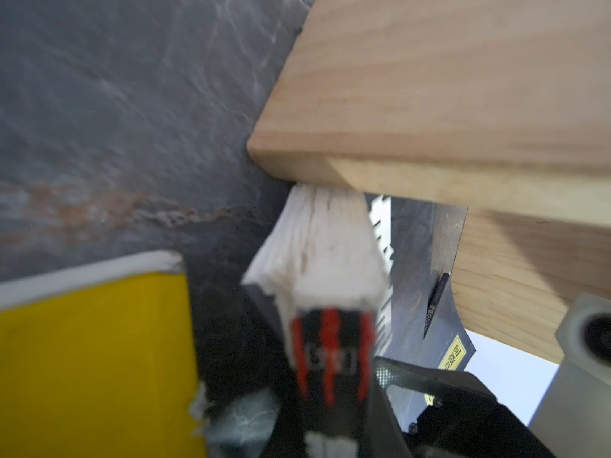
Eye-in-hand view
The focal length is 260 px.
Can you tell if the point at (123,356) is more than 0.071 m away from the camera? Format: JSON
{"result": false}

